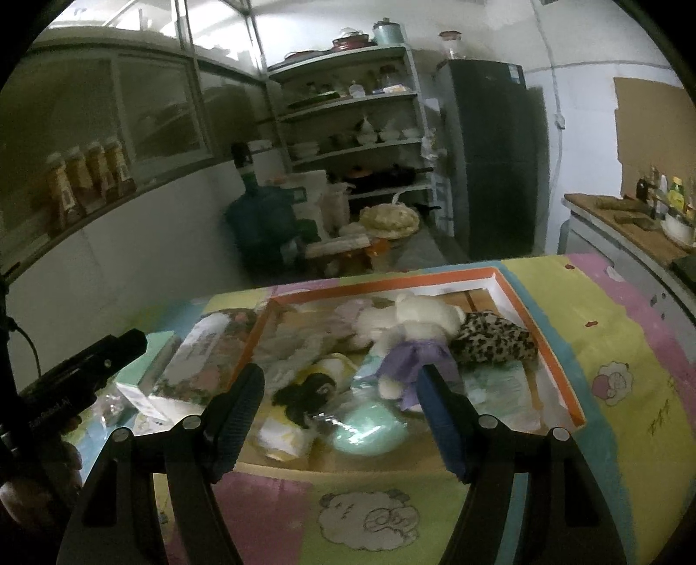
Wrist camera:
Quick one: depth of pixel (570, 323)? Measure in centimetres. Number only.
22.7
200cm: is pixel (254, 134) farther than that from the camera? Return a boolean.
false
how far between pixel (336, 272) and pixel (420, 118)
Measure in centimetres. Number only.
137.6
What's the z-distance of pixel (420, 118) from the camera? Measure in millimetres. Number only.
1521
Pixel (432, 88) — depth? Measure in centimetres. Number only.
154.8
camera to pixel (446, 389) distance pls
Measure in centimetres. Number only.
9.3
